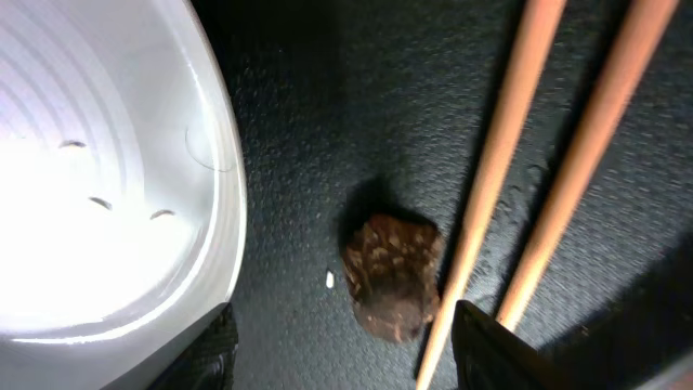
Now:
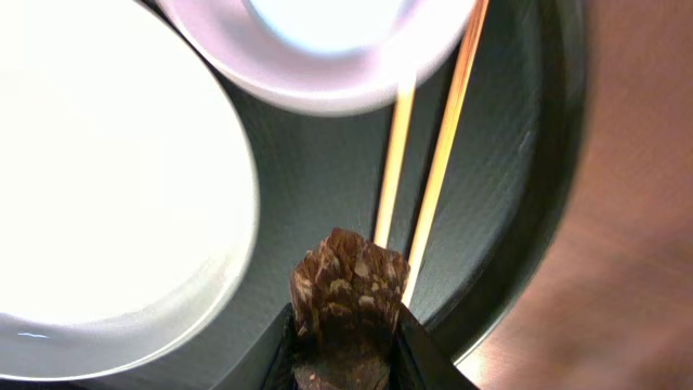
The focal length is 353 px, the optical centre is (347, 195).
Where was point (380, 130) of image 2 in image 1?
[492, 37]
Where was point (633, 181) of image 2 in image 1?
out of view
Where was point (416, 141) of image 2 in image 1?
[562, 57]
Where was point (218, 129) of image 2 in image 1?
[186, 45]
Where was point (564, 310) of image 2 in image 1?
out of view
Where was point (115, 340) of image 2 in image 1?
[89, 361]
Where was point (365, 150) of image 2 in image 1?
[459, 77]
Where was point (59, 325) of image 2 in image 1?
[17, 338]
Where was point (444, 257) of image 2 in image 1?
[581, 262]
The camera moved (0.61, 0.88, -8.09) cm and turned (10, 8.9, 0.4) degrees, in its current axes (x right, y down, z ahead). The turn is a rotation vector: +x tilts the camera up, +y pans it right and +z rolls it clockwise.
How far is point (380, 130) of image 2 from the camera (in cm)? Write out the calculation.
Match in image 1: (492, 37)
Lens distortion: small
Corrected for the turn = (492, 37) rotated by (-10, -8.9, -0.4) degrees = (424, 111)
Shift in x = 424 - 380 = 44 px
Pixels from centre = 424 - 347 = 77 px
Depth = (focal length * move right - pixels from centre * move ahead) / shift = (353 * 0.61 - 77 * (-8.09)) / 44 = (215.33 - (-622.93)) / 44 = 838.26 / 44 = 19.1 cm
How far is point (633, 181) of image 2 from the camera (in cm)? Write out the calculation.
Match in image 1: out of view, so can't triangulate
Estimated depth: about 22.3 cm
